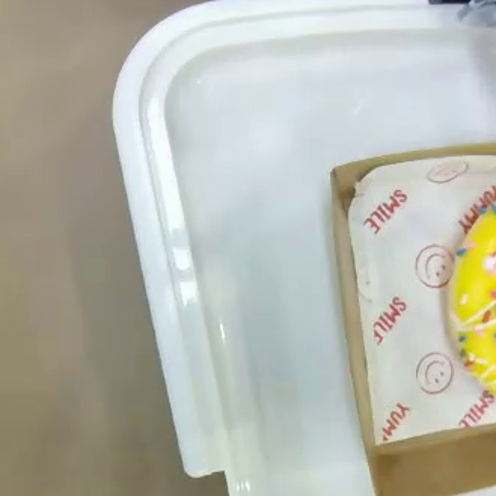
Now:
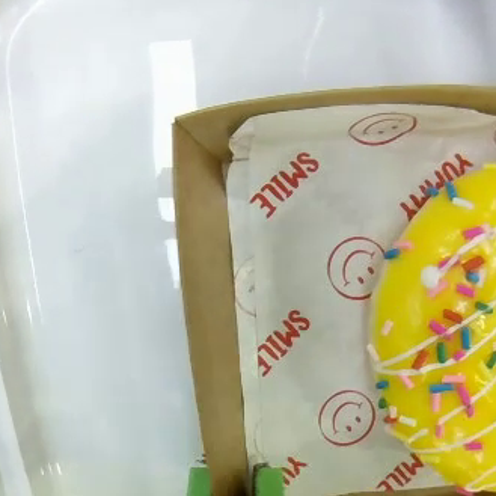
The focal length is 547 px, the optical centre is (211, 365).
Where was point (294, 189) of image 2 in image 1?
[392, 214]
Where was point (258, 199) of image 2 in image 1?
[369, 222]
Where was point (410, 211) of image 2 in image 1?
[465, 225]
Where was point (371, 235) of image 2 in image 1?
[441, 244]
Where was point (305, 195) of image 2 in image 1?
[399, 218]
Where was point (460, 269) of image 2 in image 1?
out of view
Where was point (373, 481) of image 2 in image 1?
[455, 420]
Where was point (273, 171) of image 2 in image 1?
[378, 202]
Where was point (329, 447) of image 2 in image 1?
[424, 395]
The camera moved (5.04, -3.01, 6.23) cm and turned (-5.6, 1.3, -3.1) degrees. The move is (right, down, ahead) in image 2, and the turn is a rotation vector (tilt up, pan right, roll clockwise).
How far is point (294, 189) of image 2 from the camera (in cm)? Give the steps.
Same point in image 1: (392, 214)
Lens distortion: too large to triangulate
Depth by eye ≈ 14.2 cm
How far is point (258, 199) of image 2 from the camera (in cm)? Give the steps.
Same point in image 1: (369, 222)
Lens distortion: too large to triangulate
Depth by eye ≈ 14.3 cm
